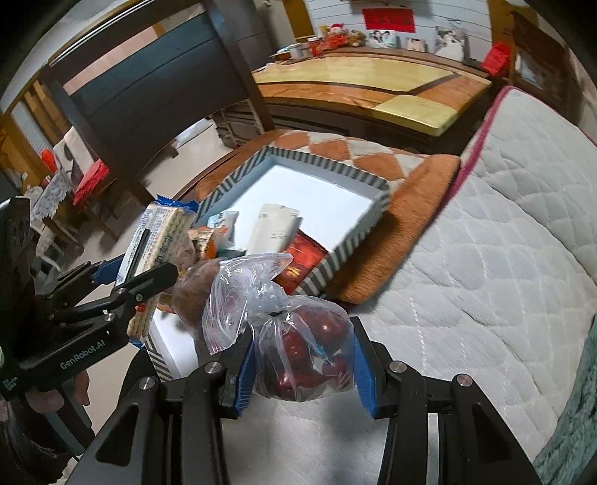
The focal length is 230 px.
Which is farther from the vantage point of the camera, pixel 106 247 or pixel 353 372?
pixel 106 247

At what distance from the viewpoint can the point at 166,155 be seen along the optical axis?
1.848 metres

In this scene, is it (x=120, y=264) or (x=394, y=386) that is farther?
(x=120, y=264)

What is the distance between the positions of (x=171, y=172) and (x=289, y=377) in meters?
1.966

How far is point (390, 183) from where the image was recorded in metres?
0.286

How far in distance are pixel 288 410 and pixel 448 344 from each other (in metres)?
0.177

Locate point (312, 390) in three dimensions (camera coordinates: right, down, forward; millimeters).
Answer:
(6, 56, 92)

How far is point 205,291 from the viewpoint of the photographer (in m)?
0.214

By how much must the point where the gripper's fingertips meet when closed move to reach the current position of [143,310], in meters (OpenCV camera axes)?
(-0.118, -0.001, 0.014)

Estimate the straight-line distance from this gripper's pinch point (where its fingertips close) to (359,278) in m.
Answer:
0.121

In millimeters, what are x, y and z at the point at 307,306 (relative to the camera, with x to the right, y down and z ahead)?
(4, 20, 107)

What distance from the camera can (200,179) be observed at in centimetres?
46.1

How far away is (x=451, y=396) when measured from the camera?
0.191 feet

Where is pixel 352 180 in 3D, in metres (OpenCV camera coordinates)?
(0.064, -0.100, 0.260)

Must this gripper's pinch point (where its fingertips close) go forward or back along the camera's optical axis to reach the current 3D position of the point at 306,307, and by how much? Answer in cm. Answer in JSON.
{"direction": "back", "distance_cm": 2.3}

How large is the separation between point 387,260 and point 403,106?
1.436ft

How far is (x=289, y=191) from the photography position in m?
0.313

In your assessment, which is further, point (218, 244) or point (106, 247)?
point (106, 247)

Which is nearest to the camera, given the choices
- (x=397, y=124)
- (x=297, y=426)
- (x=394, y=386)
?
(x=394, y=386)

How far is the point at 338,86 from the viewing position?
565mm

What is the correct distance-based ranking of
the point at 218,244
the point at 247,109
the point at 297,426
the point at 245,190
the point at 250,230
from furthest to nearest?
the point at 247,109 > the point at 245,190 > the point at 250,230 > the point at 218,244 > the point at 297,426

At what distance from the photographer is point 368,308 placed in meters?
0.238

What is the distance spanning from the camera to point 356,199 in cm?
26.5

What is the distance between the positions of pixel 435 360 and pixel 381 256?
4.97 inches

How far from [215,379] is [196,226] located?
0.304 metres

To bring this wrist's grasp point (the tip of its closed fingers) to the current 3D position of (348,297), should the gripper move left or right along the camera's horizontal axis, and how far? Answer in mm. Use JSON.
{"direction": "right", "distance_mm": 49}

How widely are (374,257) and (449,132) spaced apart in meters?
0.415
